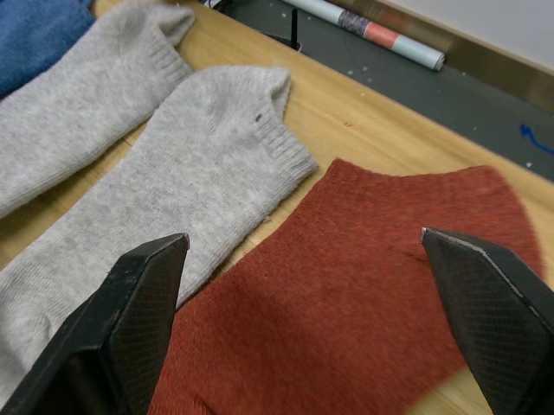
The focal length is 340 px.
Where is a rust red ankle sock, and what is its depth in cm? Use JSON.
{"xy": [325, 323], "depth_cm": 12.9}
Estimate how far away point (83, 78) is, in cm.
20.0
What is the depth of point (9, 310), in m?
0.152
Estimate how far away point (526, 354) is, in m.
0.062
